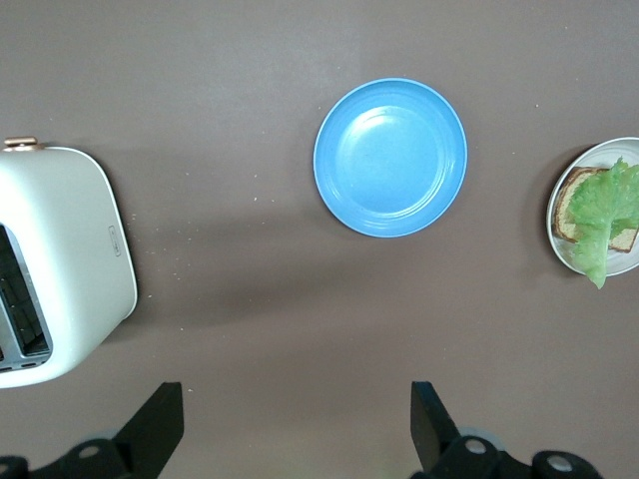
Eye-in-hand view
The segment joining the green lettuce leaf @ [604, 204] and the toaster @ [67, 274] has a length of 0.635 meters.
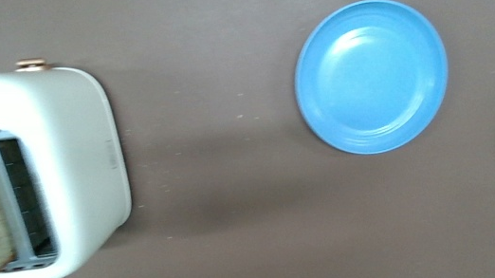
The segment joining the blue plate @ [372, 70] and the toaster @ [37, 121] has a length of 0.397 meters.
